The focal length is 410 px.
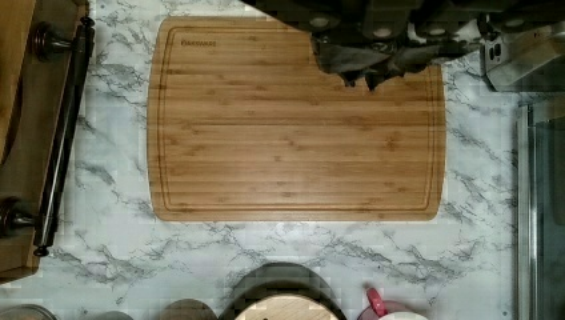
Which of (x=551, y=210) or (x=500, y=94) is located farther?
(x=500, y=94)

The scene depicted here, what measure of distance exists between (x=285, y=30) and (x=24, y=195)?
1.311ft

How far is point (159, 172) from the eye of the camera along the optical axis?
574 millimetres

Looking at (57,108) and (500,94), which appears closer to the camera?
(57,108)

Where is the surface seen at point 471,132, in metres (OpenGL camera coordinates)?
(0.267, 0.034, -0.604)

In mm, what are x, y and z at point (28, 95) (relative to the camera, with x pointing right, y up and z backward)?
(-308, 72, -488)

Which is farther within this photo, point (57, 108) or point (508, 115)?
point (508, 115)

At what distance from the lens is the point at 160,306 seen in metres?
0.579

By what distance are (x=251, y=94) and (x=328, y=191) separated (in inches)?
6.93

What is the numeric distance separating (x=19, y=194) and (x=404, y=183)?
19.11 inches

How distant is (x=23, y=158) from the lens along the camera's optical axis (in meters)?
0.484

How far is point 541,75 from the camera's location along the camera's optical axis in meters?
0.528

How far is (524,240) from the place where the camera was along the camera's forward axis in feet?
1.865

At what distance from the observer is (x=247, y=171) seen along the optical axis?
22.62 inches

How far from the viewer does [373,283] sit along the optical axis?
587 millimetres

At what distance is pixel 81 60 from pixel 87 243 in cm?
25.3

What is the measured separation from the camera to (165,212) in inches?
22.43

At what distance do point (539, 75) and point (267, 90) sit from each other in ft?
1.167

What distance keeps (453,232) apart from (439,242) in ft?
0.083

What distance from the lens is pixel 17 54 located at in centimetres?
46.6

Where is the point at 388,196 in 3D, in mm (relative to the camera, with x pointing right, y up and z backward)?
(139, -57, -575)
